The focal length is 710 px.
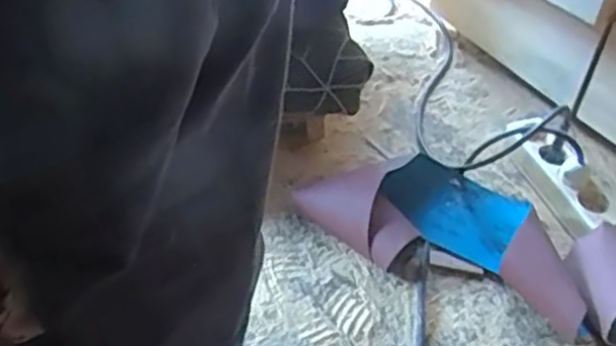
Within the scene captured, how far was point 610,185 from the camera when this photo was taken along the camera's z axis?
860 mm

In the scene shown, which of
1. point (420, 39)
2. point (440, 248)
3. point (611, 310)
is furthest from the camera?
point (420, 39)

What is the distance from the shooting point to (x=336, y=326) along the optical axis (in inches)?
28.01

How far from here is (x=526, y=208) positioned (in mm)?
783

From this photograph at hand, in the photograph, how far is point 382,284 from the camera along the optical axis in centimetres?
74.7

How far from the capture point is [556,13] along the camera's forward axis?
2.979 ft

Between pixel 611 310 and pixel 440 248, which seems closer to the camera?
pixel 611 310

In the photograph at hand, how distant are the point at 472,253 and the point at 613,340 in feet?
0.55

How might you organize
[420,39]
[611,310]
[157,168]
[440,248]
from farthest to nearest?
[420,39] > [440,248] > [611,310] > [157,168]

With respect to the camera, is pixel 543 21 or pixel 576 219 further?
pixel 543 21

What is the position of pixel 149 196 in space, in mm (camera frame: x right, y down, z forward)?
(-51, 8, 232)

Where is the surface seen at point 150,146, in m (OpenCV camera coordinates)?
(-0.049, -0.008, 0.225)

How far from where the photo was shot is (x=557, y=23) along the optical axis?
0.91 meters

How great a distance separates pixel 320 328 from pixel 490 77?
0.49 metres

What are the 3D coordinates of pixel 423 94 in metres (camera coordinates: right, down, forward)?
(0.161, -0.110, 0.986)

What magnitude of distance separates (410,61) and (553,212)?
329mm

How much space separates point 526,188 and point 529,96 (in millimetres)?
183

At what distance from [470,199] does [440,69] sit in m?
0.27

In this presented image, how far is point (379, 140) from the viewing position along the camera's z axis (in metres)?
0.90

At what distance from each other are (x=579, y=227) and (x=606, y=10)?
0.845 ft

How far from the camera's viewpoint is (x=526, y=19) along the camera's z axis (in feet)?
3.10

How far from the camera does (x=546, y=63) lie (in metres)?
0.94

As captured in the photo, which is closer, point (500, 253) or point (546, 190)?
point (500, 253)
